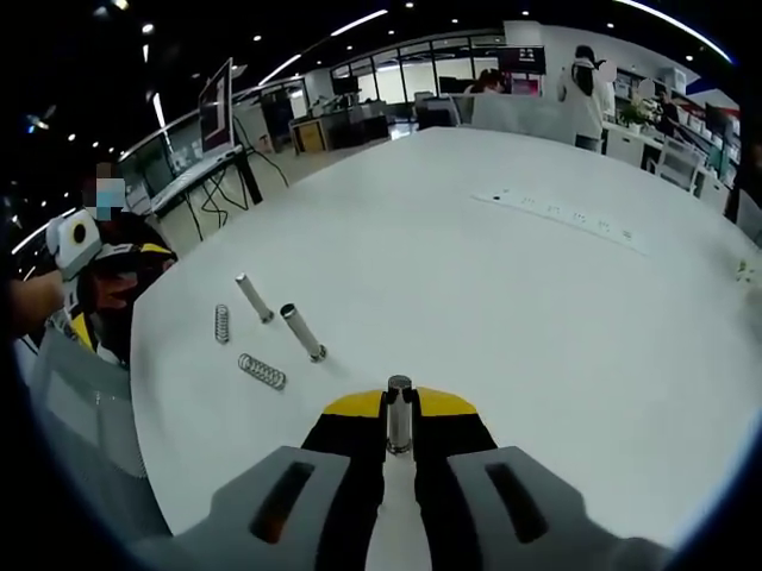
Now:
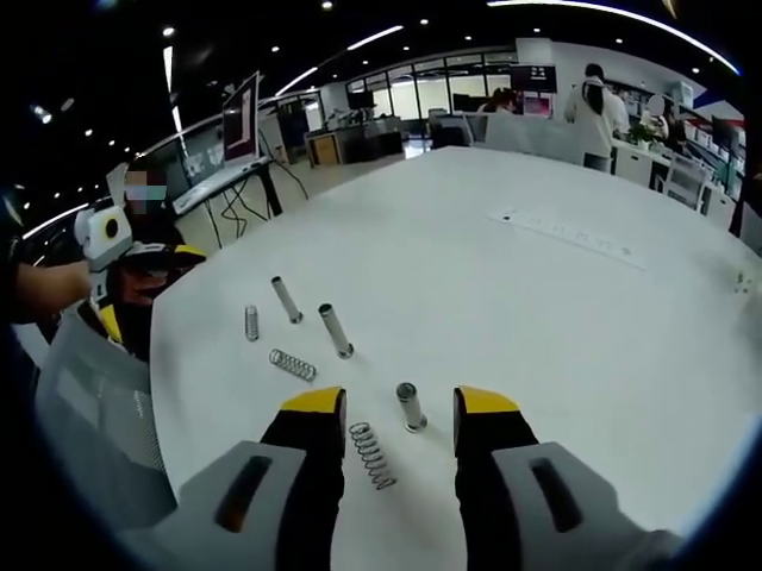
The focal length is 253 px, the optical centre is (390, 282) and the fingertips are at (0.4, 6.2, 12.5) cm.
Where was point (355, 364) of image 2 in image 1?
[328, 367]
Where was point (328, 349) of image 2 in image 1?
[299, 352]
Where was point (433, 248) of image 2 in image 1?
[417, 233]
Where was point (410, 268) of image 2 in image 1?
[391, 256]
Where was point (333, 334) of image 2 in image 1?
[301, 337]
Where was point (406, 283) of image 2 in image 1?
[386, 273]
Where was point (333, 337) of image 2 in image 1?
[301, 339]
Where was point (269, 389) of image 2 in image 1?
[241, 397]
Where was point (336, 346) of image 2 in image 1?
[307, 349]
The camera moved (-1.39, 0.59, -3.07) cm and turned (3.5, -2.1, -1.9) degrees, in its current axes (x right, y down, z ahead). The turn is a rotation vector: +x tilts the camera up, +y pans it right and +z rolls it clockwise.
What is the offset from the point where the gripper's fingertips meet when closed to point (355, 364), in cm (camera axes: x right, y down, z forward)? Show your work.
In image 1: (328, 367)
Lens distortion: too large to triangulate
Depth by eye ≈ 21.8 cm
Right of the camera ≈ -3.2 cm
Down from the camera ≈ 7.5 cm
From the fingertips = (right, down, depth) − fingertips = (-3.2, 7.5, 21.8) − (0.4, 6.2, 12.5) = (-3.6, 1.3, 9.3) cm
Is that point where the fingertips would close? no
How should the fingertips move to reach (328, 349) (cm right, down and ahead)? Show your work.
In image 1: (299, 352)
Lens distortion: too large to triangulate
Depth by eye ≈ 23.7 cm
Right of the camera ≈ -6.2 cm
Down from the camera ≈ 6.6 cm
From the fingertips = (right, down, depth) − fingertips = (-6.2, 6.6, 23.7) − (0.4, 6.2, 12.5) = (-6.6, 0.4, 11.2) cm
Is that point where the fingertips would close? no
